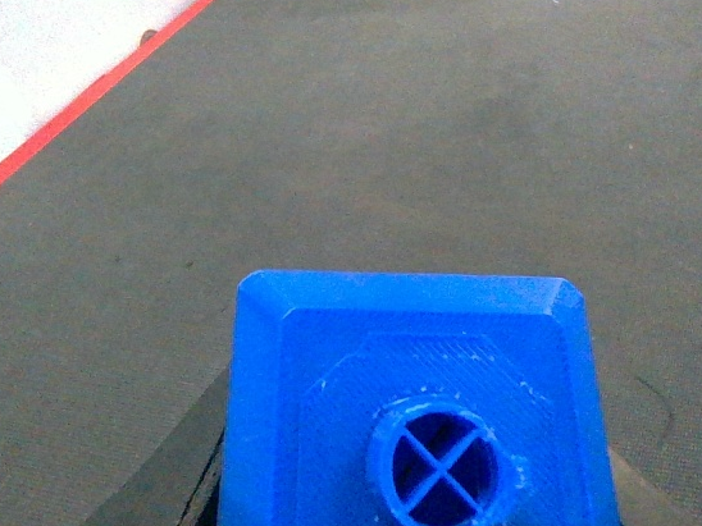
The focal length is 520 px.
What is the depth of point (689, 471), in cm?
26.4
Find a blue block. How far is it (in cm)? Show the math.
Pixel: (415, 405)
Opposite edges: (229, 402), (598, 402)
Span in pixels = 598 − 229 = 369 px
Actual span ≈ 4.6 cm
Depth = focal length × actual span ÷ span in pixels = 520 × 4.6 ÷ 369 = 6.5 cm
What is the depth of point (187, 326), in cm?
38.2
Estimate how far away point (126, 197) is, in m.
0.527
